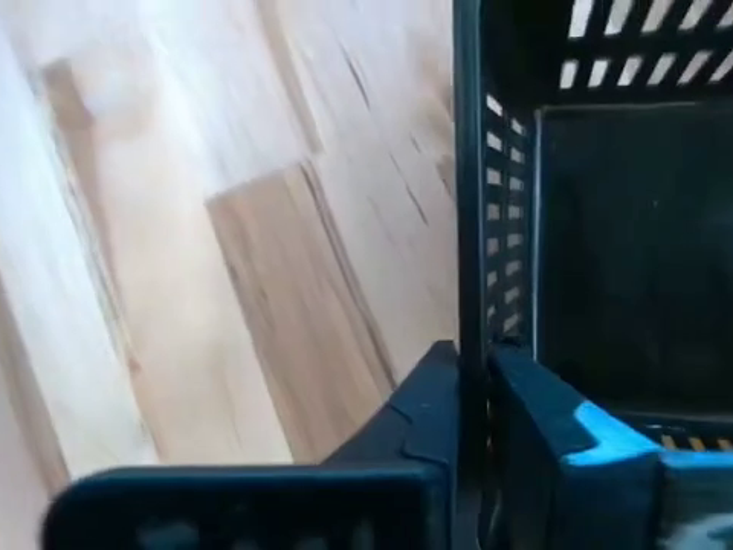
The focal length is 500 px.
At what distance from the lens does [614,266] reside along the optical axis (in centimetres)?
13.1

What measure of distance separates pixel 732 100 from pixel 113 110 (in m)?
0.19

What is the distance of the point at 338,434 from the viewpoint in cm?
15.9

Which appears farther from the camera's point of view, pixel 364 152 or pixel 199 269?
pixel 199 269

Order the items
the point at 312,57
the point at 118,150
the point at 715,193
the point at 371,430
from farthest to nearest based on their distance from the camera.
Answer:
the point at 118,150 > the point at 312,57 > the point at 715,193 > the point at 371,430

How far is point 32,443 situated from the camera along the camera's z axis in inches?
7.77

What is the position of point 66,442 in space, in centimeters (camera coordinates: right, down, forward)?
(-10.8, 6.1, 19.2)

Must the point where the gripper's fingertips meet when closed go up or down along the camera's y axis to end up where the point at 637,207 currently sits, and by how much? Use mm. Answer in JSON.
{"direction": "up", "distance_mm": 37}

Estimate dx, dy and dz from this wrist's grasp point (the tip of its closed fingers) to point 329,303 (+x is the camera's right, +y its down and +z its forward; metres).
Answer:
(-0.035, -0.010, 0.049)

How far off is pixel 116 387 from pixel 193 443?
35mm

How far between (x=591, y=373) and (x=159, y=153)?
0.502ft

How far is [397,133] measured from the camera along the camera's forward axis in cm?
14.6

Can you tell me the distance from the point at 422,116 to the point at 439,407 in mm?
97

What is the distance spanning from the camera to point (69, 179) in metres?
0.18

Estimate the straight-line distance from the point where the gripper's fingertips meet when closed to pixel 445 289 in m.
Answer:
0.04

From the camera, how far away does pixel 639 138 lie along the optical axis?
0.13 meters

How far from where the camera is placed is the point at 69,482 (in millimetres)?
193

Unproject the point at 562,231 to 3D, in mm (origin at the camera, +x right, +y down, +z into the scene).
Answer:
(55, -12, 134)

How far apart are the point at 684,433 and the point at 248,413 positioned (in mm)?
132

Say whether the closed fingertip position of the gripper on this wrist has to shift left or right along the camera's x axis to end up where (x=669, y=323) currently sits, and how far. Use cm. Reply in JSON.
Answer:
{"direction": "right", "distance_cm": 6.0}

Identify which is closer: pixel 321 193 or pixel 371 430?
pixel 371 430

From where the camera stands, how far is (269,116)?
159 millimetres

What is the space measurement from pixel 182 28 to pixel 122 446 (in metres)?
0.14

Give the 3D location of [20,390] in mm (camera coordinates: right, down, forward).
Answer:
(-126, 43, 197)

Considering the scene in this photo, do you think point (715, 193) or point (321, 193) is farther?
point (321, 193)

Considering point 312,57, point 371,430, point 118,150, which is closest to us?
point 371,430

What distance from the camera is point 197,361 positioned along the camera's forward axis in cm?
17.3
